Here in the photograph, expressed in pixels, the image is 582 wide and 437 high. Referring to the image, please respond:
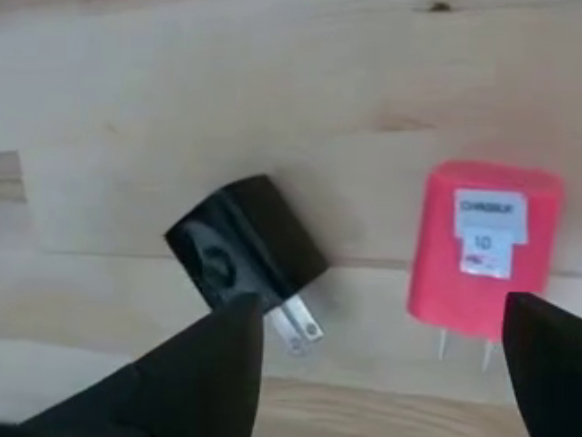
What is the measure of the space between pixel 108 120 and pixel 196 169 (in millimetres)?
42

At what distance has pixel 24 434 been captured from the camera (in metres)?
0.04

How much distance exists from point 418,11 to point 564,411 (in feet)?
0.39

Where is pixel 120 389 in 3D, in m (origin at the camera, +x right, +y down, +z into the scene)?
(-0.020, 0.020, 0.070)

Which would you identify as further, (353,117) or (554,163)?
(353,117)

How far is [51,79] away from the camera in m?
0.23

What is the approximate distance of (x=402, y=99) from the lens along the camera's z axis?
0.17 meters

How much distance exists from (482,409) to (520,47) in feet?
0.36

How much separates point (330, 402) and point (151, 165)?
0.354 ft

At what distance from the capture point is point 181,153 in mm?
211

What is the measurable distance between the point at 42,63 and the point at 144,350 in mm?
120

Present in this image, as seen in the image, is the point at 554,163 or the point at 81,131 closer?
the point at 554,163

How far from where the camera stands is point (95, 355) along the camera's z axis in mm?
257

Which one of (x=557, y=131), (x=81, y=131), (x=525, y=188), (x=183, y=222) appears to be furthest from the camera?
(x=81, y=131)

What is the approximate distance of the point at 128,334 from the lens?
0.803 ft

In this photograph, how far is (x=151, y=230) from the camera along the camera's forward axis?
0.742 ft

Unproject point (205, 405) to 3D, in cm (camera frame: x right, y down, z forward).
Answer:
(-1.1, 2.3, 7.3)

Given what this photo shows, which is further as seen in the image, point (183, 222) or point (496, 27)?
point (183, 222)

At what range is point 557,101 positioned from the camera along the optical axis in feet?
0.49

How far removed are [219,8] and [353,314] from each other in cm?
11.0

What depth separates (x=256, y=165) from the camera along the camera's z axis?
19.8 cm

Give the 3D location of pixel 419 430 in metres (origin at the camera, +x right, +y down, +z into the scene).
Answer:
(0.044, 0.072, 0.193)

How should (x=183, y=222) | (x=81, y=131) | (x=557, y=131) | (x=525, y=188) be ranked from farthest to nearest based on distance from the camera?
(x=81, y=131) > (x=183, y=222) > (x=557, y=131) > (x=525, y=188)
